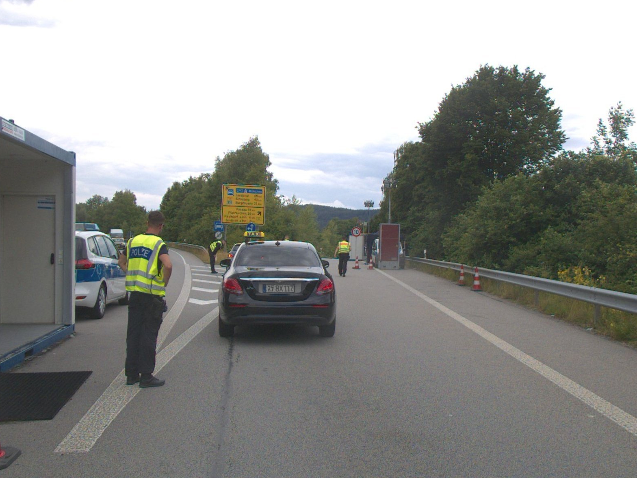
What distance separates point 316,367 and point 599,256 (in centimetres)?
1261

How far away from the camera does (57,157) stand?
953cm

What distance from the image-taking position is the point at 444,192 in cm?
4193

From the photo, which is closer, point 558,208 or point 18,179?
point 18,179

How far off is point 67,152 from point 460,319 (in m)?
7.89

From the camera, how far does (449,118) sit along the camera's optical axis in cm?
3992

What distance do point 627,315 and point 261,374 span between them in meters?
6.99

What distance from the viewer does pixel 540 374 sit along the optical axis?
25.0 ft

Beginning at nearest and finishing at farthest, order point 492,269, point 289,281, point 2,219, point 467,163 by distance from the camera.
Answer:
point 289,281 → point 2,219 → point 492,269 → point 467,163

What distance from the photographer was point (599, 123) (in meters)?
29.2

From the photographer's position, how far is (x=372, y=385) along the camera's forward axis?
697 cm

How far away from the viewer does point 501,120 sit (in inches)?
1530

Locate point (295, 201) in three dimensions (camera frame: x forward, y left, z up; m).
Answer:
(70.31, 2.46, 3.84)

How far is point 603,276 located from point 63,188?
11.4 meters

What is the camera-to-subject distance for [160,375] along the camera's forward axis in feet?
23.1

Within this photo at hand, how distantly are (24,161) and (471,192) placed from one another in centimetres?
3190

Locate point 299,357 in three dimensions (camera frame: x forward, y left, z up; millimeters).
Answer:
(8638, 246, -1493)

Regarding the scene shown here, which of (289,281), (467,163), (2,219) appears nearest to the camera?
(289,281)

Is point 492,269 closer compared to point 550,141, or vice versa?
point 492,269

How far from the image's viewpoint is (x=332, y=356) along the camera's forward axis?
28.8 feet

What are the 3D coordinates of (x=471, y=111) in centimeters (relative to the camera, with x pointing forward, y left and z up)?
(3967, -927, 736)

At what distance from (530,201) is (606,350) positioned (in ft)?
45.0

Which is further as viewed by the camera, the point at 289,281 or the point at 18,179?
the point at 18,179
